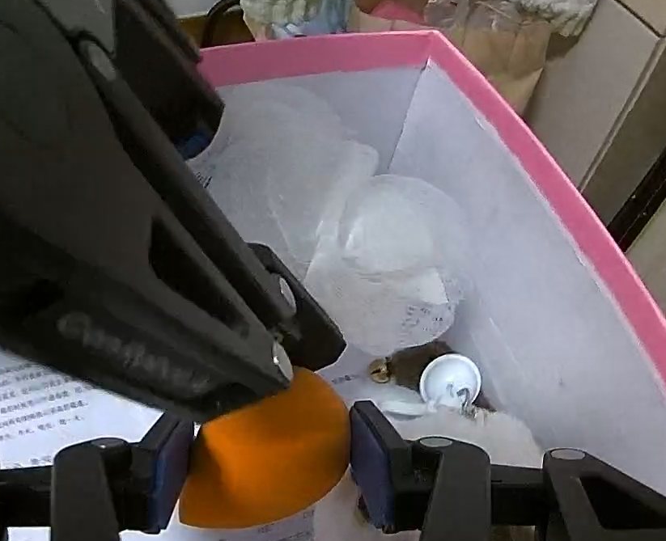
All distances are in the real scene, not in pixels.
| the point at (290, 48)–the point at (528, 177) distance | 9 cm |
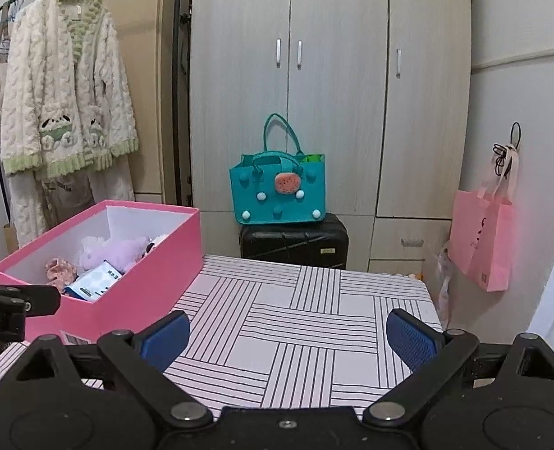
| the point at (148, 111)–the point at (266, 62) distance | 52 cm |
